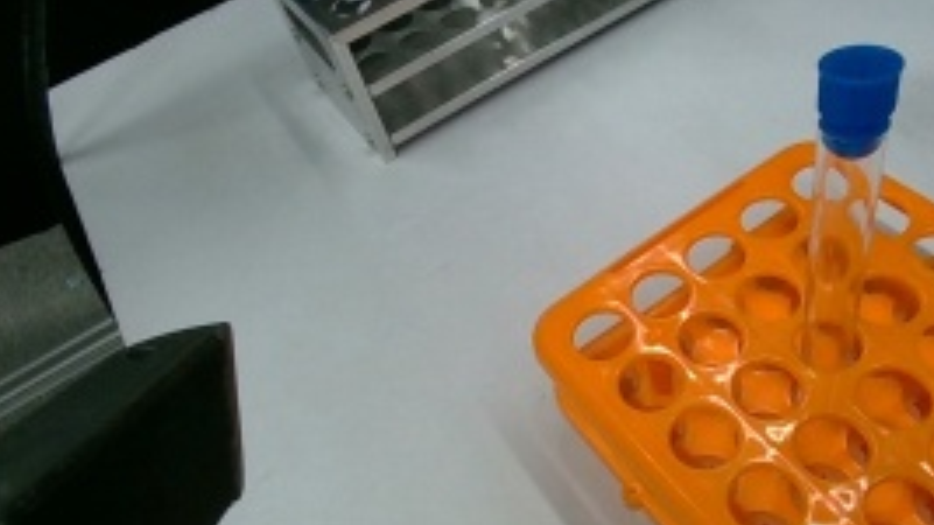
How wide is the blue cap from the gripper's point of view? Maybe 1.4 cm.
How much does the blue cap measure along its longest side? Around 2.2 cm long.
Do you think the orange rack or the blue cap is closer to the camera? The blue cap, I think.
